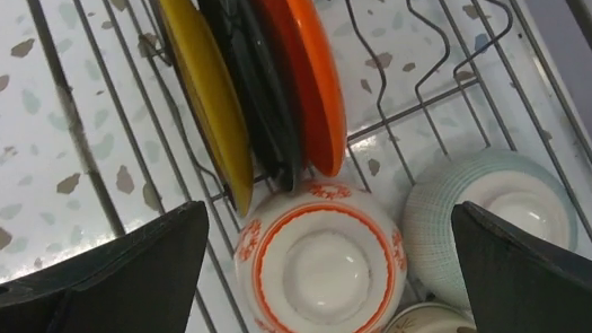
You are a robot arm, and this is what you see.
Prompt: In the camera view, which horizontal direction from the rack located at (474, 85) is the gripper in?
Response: left

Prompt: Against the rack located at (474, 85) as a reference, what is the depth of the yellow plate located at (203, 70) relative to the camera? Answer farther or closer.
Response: closer

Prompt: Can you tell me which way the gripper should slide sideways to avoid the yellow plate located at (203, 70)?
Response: right

